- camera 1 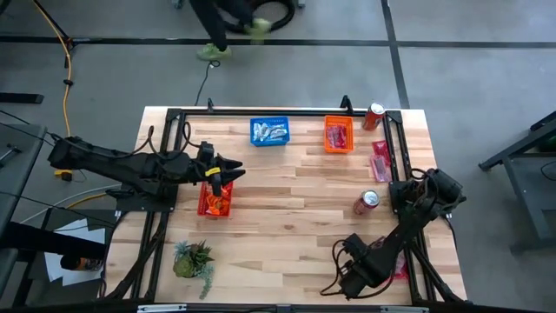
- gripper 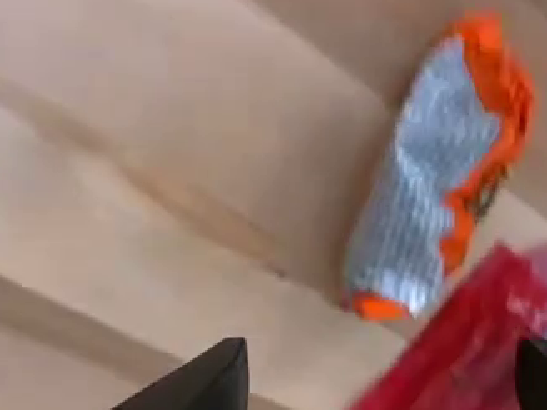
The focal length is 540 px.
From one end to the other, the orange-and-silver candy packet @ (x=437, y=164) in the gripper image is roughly 7.6 centimetres.
